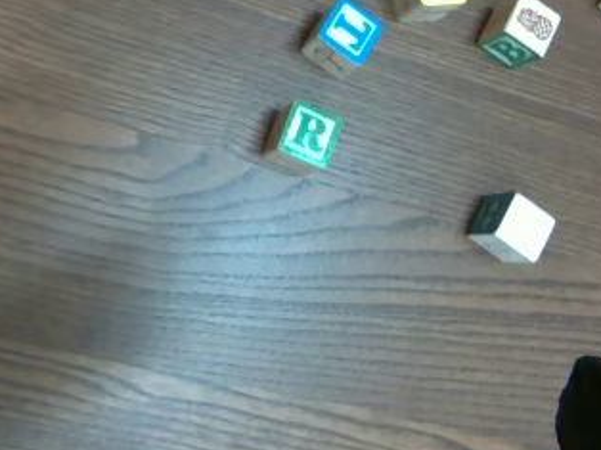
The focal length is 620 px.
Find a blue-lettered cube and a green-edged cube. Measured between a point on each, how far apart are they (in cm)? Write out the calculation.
Blue-lettered cube: pixel (339, 45), depth ~ 34.3 cm
Green-edged cube: pixel (301, 140), depth ~ 33.2 cm
Gap in the image plane ~ 5.8 cm
Depth gap = 34.3 - 33.2 = 1.1 cm
Distance = sqrt(gap in the image plane**2 + depth gap**2) = sqrt(5.8**2 + 1.1**2) = 5.9 cm
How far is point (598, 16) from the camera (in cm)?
42.2
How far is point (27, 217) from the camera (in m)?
0.328
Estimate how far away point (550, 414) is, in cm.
37.9
